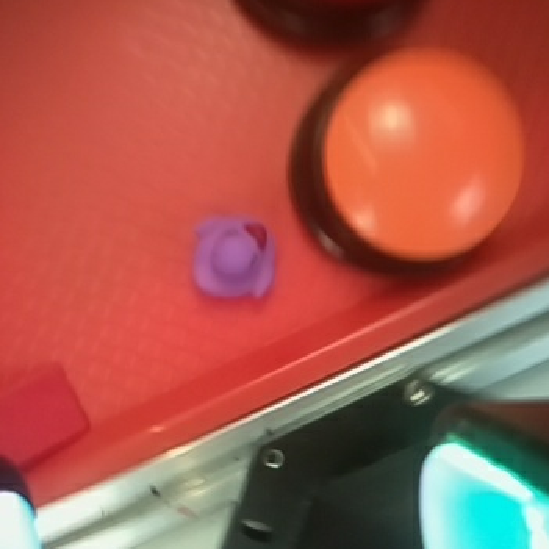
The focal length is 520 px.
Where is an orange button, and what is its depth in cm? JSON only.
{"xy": [424, 135], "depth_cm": 17.6}
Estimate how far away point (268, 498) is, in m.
0.197
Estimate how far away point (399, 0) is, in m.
0.195
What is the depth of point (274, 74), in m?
0.210
